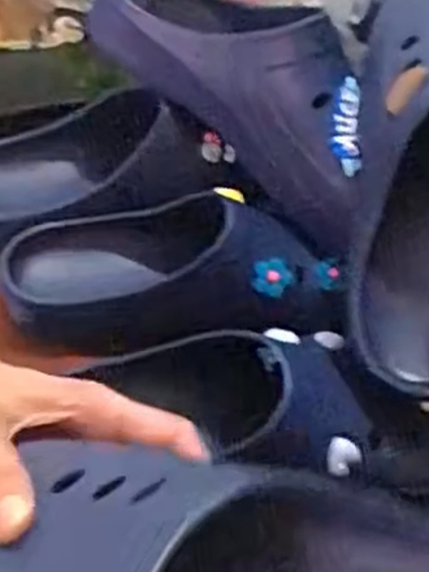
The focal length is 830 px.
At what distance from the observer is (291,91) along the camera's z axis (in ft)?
1.706

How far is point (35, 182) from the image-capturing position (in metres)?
0.633

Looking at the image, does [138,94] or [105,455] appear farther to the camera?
[138,94]

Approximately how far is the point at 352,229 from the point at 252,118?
0.329 feet

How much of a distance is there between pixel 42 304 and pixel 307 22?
258mm

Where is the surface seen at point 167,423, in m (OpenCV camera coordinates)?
(-0.020, 0.059, 0.373)

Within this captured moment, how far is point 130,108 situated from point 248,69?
0.128 metres

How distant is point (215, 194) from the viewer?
0.563m

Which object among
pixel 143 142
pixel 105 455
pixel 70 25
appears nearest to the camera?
pixel 105 455

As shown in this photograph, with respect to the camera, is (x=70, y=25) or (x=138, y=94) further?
(x=70, y=25)

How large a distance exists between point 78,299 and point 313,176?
0.590 feet

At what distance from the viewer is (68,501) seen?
319 mm

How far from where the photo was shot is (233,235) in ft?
1.814

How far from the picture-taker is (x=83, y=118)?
63.9 cm

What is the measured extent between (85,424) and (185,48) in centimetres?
29.7

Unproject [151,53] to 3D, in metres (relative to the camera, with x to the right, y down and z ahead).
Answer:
(-0.046, -0.169, 0.593)

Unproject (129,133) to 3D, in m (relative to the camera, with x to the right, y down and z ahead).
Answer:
(-0.064, -0.116, 0.620)

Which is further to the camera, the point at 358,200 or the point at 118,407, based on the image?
the point at 358,200

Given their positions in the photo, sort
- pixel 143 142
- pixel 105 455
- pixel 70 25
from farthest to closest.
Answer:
pixel 70 25 > pixel 143 142 > pixel 105 455

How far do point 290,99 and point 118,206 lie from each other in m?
0.154

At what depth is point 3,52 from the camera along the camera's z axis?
2.487 feet

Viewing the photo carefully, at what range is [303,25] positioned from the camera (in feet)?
1.688

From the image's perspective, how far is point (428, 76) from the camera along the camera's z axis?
447 mm
